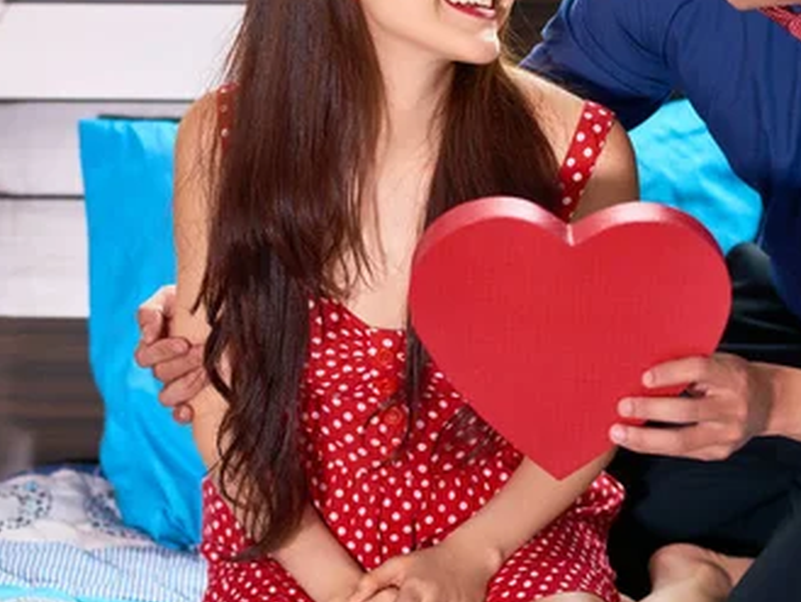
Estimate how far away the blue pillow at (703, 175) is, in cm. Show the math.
Endpoints: (650, 116), (744, 243)
Real span ~ 19.6 cm
Span in the image = sqrt((744 - 650)**2 + (243 - 116)**2) = 158 px
Focal length ~ 1710 px
Depth = focal length * real span / span in the image = 1710 * 19.6 / 158 = 212.1 cm
